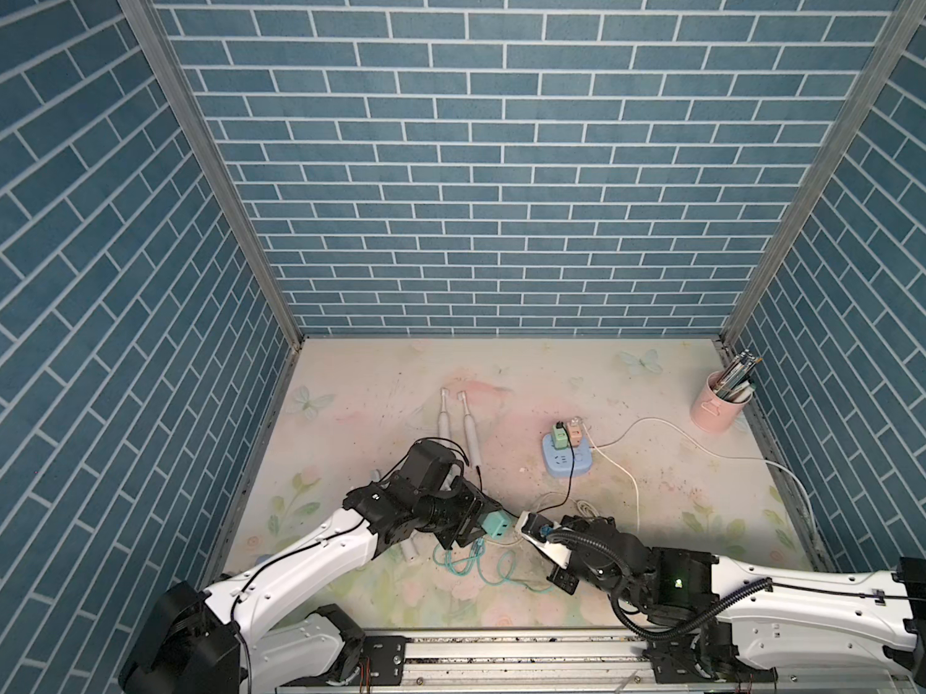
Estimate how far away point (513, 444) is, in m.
1.028
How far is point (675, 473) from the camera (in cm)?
98.7
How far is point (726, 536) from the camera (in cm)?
88.9
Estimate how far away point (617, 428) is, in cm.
105.3
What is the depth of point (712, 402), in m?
0.982
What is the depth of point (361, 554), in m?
0.545
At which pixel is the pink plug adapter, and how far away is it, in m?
(575, 425), 0.961 m
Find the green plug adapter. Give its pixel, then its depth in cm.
(560, 440), 94.9 cm
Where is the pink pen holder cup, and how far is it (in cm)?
(721, 397), 100.1 cm
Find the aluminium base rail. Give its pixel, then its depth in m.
(561, 678), 0.742 m
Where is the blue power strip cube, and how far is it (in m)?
(558, 461), 0.966 m
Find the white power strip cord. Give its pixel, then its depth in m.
(699, 440), 1.036 m
